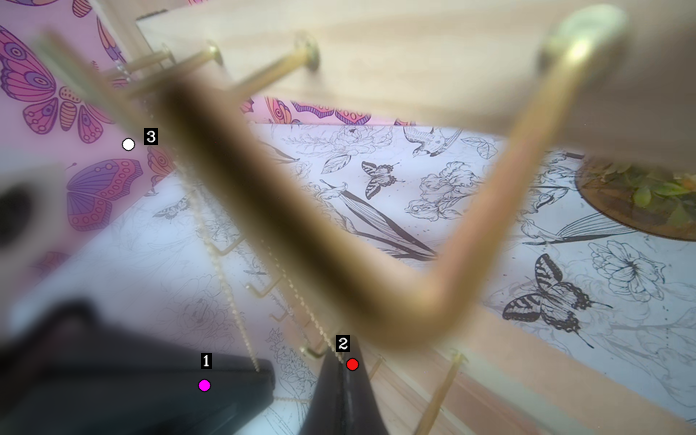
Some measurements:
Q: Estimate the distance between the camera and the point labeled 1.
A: 3.8 inches
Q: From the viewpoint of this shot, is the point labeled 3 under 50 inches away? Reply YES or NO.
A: YES
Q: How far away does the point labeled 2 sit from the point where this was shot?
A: 3.1 inches
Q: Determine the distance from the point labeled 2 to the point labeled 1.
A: 2.5 inches
